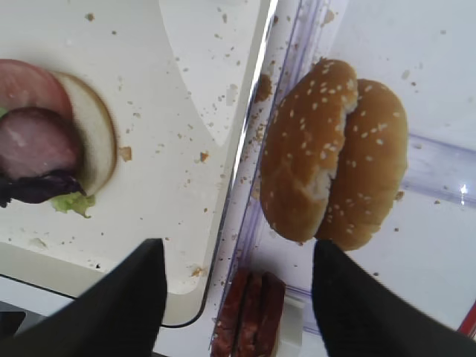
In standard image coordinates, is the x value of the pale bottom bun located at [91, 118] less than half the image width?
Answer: Yes.
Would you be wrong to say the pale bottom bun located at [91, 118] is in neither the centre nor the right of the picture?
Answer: No.
